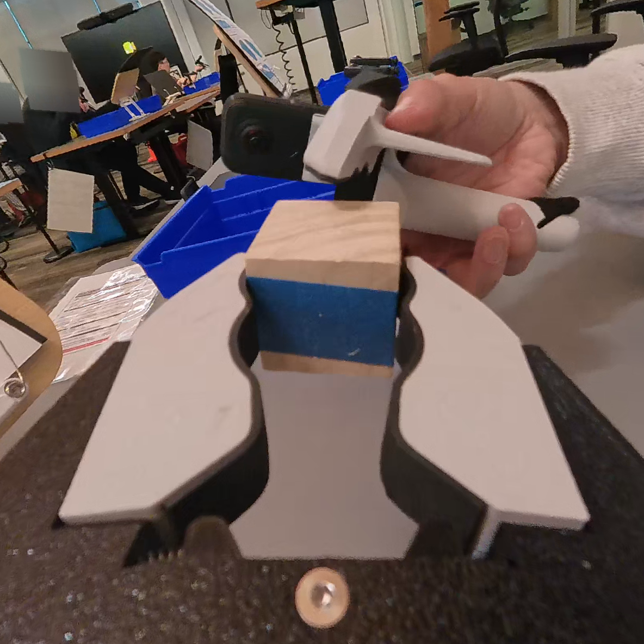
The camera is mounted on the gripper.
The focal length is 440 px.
Q: Need depth of the point at column 285, row 248 from the camera.
A: Approx. 0.113 meters
Q: what depth is the point at column 305, row 434 at
A: Approx. 0.319 meters
Q: How far does the camera sit from the point at column 79, row 221?
A: Approx. 3.189 meters
Q: For the point at column 69, row 369 and the point at column 385, row 322, how much farther from the camera is the first?
A: Approx. 0.382 meters
Q: What depth does the camera see the point at column 501, row 147 at?
A: Approx. 0.221 meters
Q: Does the point at column 118, row 227 fall at a range of less than 1 meter from the camera?
A: No
Q: Checking: how far is the point at column 285, row 248 from the point at column 118, row 227?
A: Approx. 3.672 meters
